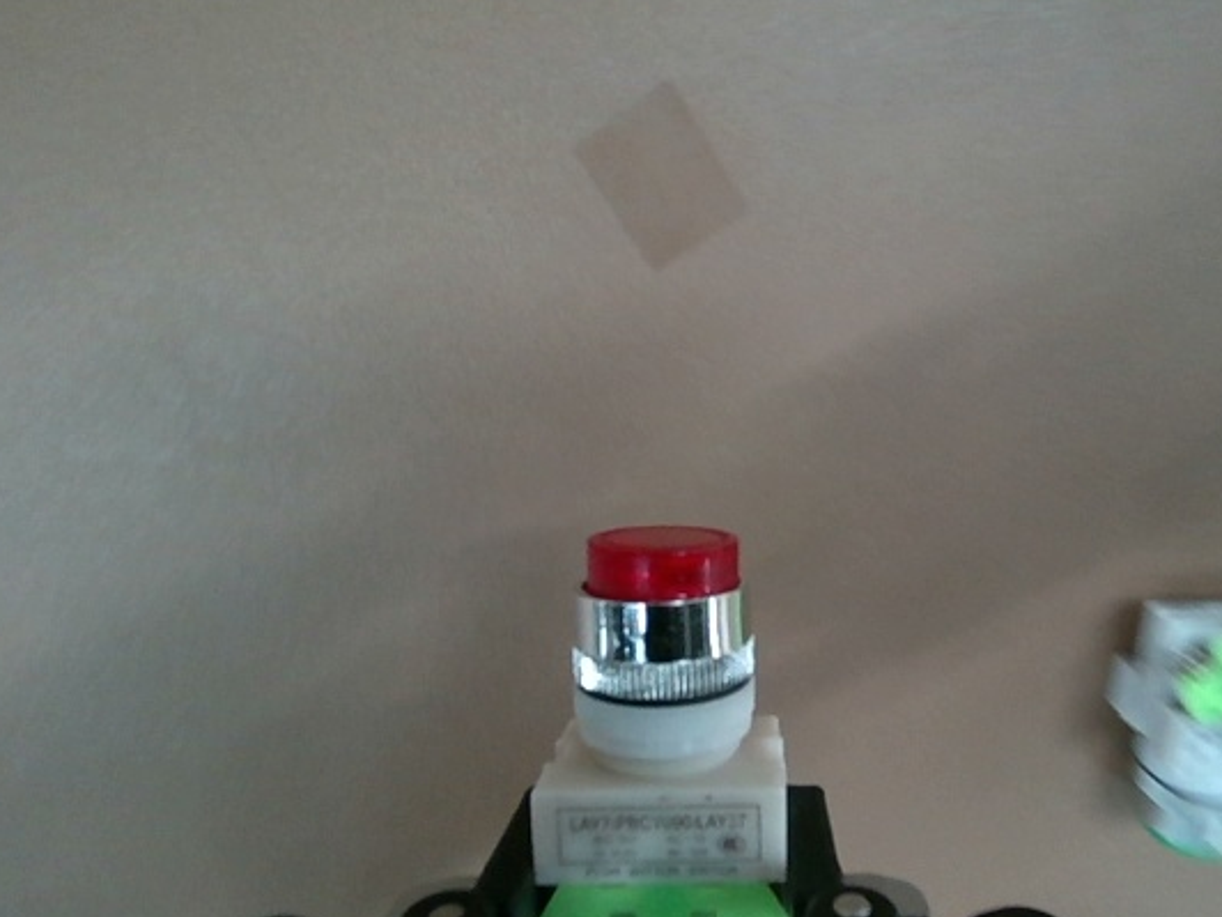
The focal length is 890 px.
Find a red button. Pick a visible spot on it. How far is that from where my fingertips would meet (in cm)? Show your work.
Where the fingertips would meet: pixel (674, 836), depth: about 16.4 cm
Red button: pixel (635, 564), depth: about 13.5 cm
Forward = object depth - fingertip depth = 13.5 - 16.4 = -2.9 cm
Right of the fingertips: about -0.4 cm
Down from the fingertips: about -5.2 cm
Straight-line distance = sqrt(forward^2 + right^2 + down^2) = sqrt((-2.9)^2 + (-0.4)^2 + (-5.2)^2) = 6.0 cm
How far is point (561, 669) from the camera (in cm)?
21.4
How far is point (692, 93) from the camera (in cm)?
17.6
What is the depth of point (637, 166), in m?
0.180
